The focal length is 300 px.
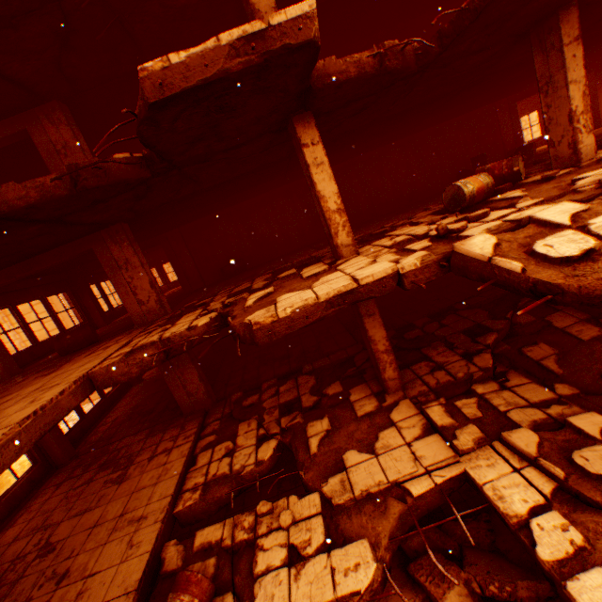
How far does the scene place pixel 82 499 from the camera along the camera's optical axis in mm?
7031

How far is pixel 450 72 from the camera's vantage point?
634cm

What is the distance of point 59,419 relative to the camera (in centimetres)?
426

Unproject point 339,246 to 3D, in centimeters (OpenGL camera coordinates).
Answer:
(72, 103, -572)

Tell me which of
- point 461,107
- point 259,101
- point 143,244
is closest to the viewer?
point 259,101

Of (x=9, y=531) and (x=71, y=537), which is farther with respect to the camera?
(x=9, y=531)

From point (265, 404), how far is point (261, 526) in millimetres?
3377

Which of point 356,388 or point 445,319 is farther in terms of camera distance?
point 445,319

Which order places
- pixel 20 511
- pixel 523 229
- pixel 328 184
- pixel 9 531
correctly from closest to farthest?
1. pixel 523 229
2. pixel 328 184
3. pixel 9 531
4. pixel 20 511

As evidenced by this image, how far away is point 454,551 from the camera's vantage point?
17.1 feet

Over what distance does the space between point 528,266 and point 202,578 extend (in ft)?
17.4

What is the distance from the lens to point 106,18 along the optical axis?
557 centimetres

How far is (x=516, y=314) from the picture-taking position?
2.86 meters

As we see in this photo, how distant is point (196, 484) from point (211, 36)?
10014 millimetres

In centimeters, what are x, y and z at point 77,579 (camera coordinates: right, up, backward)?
(-367, -458, -495)

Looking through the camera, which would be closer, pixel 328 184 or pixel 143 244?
pixel 328 184

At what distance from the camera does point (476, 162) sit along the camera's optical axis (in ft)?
37.3

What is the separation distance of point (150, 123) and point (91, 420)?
11.4 m

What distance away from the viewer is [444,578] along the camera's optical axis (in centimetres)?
453

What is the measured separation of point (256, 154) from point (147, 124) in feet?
10.6

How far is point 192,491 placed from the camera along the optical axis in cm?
603

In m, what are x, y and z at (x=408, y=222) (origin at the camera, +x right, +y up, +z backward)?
(2.59, 1.89, -7.24)

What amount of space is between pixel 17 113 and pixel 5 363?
6401mm
